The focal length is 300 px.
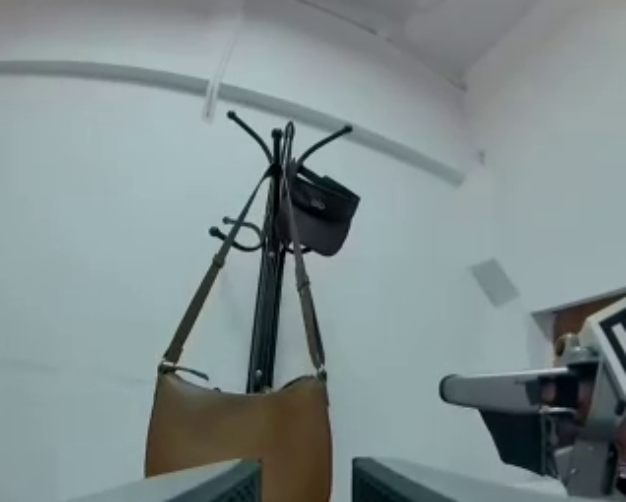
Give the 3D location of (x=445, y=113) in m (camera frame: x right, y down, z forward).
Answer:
(0.816, -0.889, 1.769)

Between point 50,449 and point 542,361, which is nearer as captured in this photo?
point 50,449

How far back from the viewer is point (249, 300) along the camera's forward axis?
2.882 feet

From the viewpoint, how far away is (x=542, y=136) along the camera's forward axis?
1368 millimetres

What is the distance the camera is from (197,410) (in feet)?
1.118

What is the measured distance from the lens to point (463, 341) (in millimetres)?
1122

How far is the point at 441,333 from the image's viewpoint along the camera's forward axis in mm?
1095

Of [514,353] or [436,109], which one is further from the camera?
[436,109]

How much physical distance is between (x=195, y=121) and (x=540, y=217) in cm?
157.3

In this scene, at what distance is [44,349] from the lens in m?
0.600

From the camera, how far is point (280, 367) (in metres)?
0.824

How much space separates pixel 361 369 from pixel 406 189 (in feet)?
2.814

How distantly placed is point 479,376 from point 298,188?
47.7cm

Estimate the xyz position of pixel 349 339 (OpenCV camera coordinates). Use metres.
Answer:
(0.121, 0.288, 0.936)

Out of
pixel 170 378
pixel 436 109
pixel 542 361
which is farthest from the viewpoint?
pixel 436 109

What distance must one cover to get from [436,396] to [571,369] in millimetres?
933

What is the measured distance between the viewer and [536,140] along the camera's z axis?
1392 millimetres

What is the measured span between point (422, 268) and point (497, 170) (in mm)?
902

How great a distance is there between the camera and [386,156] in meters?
1.417

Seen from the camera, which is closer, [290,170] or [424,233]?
[290,170]

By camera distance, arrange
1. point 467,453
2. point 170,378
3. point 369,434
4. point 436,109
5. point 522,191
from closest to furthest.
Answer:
point 170,378 < point 369,434 < point 467,453 < point 522,191 < point 436,109

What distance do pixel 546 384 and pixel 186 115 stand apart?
128.7 centimetres

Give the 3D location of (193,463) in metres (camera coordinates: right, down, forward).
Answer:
(-0.152, 0.258, 0.293)
